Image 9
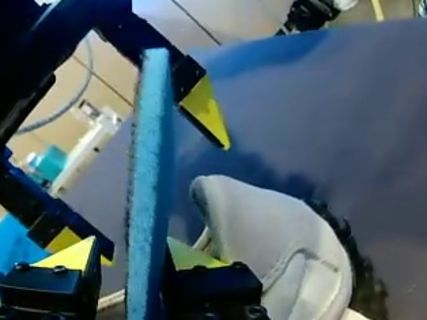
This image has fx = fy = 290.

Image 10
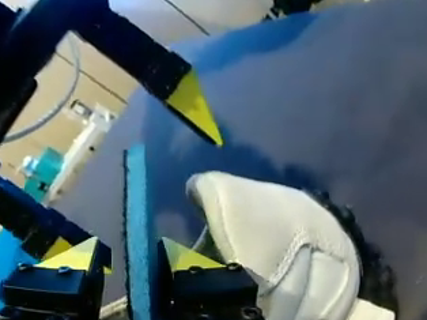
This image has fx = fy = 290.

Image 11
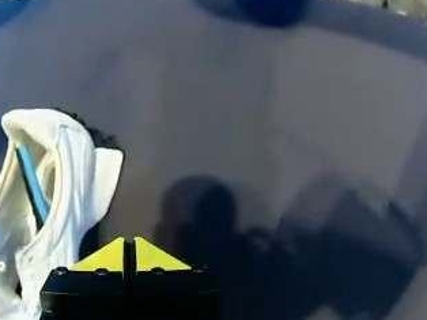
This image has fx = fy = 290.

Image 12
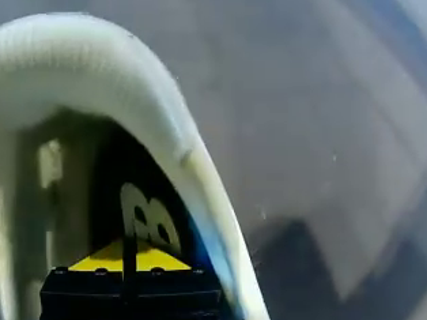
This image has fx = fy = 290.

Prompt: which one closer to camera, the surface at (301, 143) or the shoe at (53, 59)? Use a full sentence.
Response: The surface at (301, 143) and the shoe at (53, 59) differ in depth, and the closer of them is the shoe at (53, 59).

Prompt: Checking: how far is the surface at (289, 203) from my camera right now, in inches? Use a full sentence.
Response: Relative to the camera, the surface at (289, 203) sits at a depth of 6.9 inches.

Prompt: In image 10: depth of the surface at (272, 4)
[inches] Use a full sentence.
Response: The distance from the camera to the surface at (272, 4) comes out to 84.0 inches.

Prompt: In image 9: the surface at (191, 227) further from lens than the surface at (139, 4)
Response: No.

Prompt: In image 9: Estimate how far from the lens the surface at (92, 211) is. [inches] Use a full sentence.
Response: The distance from the camera to the surface at (92, 211) comes out to 22.6 inches.

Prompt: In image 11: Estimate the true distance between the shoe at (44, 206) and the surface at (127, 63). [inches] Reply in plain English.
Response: Straight-line distance, the shoe at (44, 206) to the surface at (127, 63): 8.0 inches.

